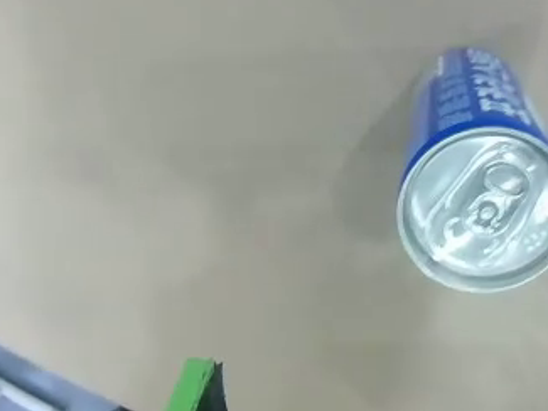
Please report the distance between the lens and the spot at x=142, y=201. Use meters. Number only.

0.348

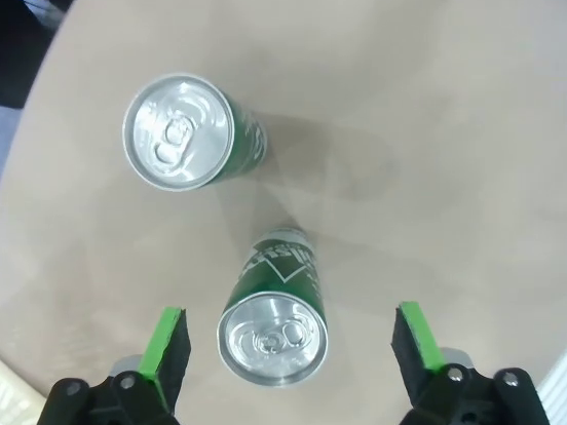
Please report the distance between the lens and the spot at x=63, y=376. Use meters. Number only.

0.331

